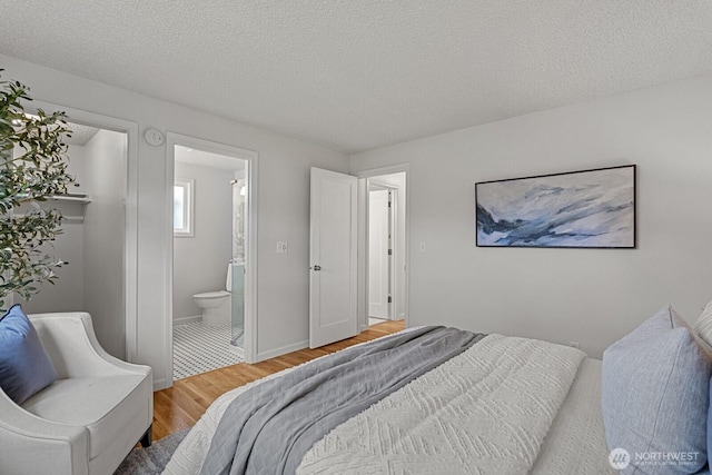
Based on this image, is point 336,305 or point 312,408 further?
point 336,305

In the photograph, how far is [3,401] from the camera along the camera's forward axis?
57.6 inches

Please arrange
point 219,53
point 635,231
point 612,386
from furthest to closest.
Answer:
point 635,231 → point 219,53 → point 612,386

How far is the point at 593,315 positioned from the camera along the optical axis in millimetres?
2877

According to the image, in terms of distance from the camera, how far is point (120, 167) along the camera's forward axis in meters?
3.11

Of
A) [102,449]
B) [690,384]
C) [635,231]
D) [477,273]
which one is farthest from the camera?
[477,273]

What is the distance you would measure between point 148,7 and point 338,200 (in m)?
2.80

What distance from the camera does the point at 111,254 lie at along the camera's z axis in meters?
3.24

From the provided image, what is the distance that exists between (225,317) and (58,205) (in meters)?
2.44

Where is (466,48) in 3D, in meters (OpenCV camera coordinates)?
(0.69, -1.17, 2.14)

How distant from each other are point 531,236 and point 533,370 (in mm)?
1850

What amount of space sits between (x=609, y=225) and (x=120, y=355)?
163 inches

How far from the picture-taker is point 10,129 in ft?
5.22

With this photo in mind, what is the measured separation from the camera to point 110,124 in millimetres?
2670

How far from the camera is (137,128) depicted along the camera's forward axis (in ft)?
9.19

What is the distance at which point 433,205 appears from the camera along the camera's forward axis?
3.86 metres

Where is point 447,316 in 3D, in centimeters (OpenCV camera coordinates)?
(99, 85, 372)

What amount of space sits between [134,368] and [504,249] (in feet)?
10.3

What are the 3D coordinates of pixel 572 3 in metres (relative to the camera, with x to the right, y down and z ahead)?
(1.10, -1.18, 1.75)

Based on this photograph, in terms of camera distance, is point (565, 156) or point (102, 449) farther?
point (565, 156)

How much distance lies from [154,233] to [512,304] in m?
3.28

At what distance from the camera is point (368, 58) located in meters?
2.25

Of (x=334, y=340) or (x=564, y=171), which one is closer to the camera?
(x=564, y=171)
